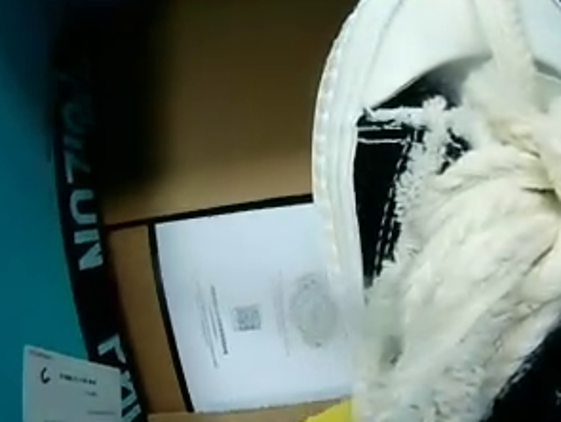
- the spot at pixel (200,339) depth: 9 inches.
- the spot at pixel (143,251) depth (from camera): 9 inches.
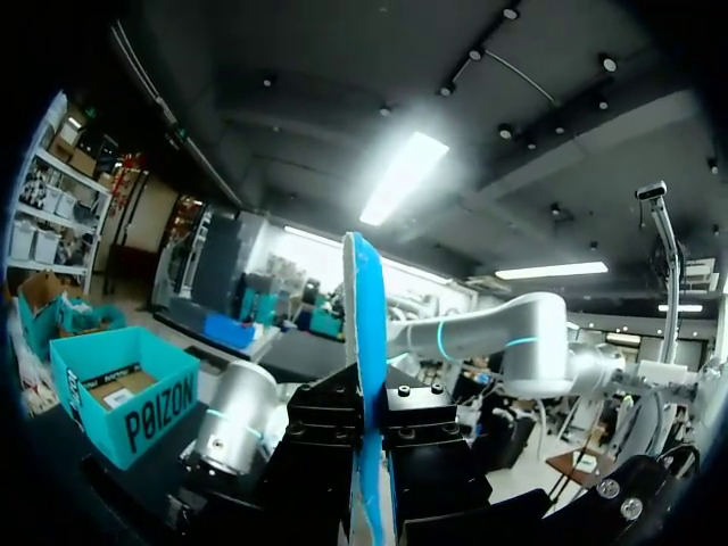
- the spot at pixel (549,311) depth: 12 inches.
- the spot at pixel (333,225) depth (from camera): 184 inches.
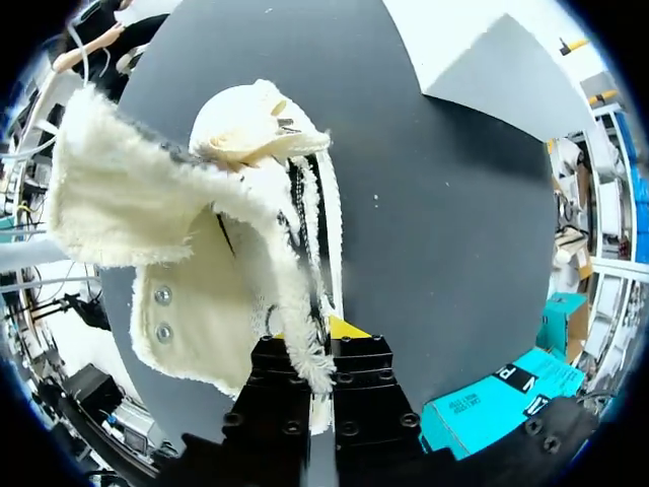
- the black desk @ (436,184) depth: 7 inches.
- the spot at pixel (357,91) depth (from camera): 6 inches.
